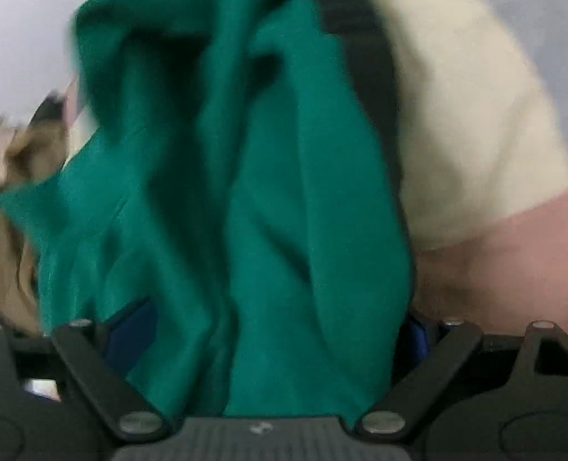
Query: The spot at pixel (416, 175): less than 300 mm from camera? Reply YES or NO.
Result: YES.
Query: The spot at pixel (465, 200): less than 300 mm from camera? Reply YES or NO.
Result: YES.
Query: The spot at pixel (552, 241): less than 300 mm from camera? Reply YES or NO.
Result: YES.
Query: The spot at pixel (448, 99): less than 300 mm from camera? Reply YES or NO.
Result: YES.
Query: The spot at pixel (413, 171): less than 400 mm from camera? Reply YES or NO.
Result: YES.
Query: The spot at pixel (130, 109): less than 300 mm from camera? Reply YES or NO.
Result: YES.
